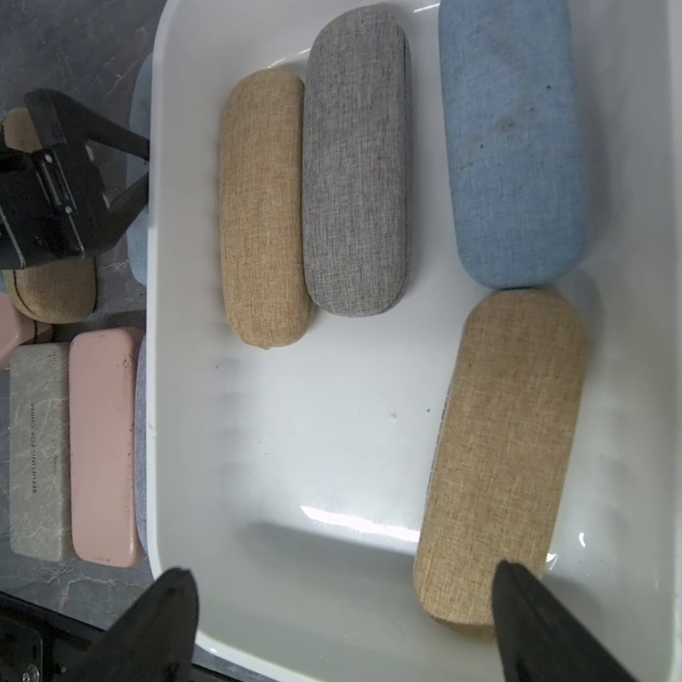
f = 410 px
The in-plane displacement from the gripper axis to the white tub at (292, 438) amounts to 0.036 metres to the left and 0.082 metres down.
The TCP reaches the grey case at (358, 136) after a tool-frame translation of 0.005 metres to the right, 0.085 metres up and 0.182 metres forward.
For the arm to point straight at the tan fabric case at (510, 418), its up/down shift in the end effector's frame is 0.024 metres down.
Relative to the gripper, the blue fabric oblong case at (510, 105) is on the right.
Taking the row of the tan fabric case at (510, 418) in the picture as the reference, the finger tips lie below it.
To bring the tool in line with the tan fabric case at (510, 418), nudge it right.
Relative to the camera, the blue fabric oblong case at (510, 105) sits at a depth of 0.193 metres.
